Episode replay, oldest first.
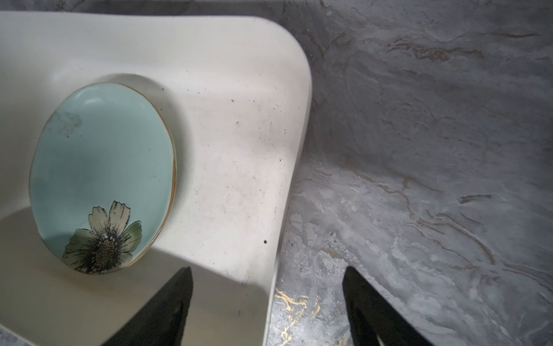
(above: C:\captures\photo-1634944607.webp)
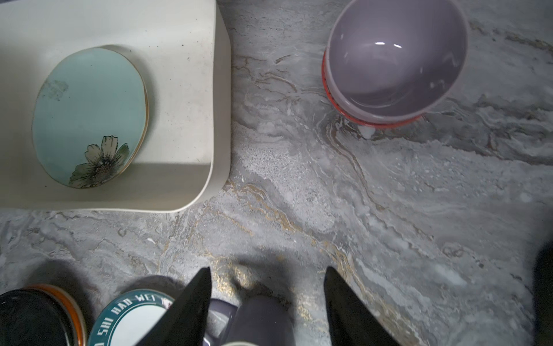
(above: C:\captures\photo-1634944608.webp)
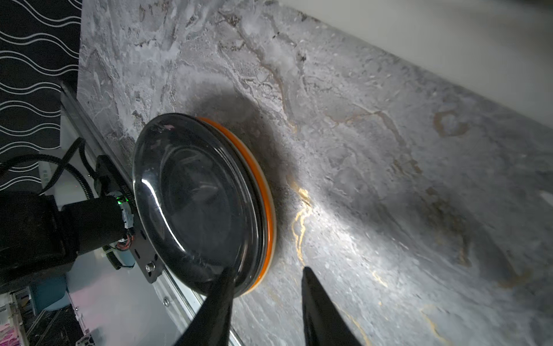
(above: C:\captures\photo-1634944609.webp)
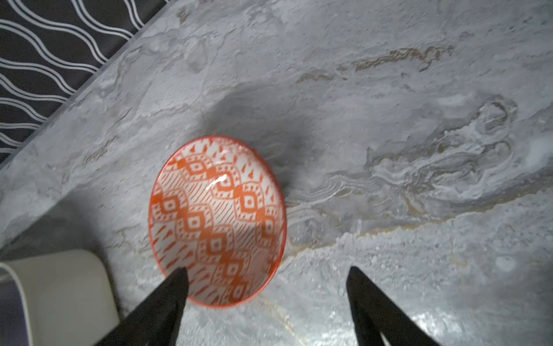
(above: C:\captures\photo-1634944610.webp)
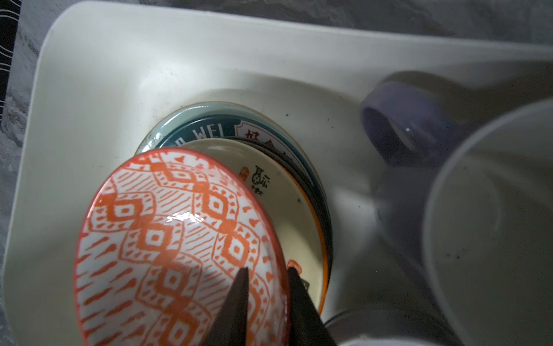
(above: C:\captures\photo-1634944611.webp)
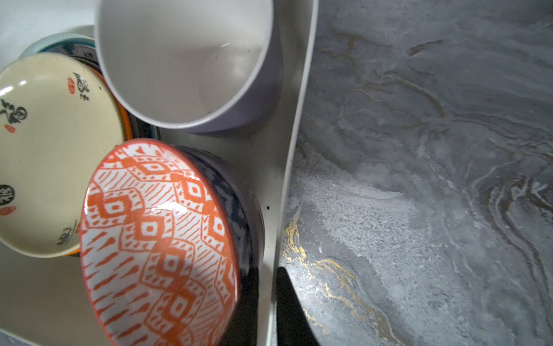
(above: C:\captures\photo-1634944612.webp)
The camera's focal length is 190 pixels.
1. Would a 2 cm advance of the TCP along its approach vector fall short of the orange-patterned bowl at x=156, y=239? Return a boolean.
True
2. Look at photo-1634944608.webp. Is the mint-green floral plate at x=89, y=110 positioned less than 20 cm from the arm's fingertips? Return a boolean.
False
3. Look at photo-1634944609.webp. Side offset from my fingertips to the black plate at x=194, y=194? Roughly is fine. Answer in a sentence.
Relative to the jaws, the side-to-side position of the black plate at x=194, y=194 is 6 cm left.
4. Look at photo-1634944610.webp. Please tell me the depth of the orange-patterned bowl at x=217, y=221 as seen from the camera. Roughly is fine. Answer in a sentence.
From the look of it, the orange-patterned bowl at x=217, y=221 is 19 cm from the camera.
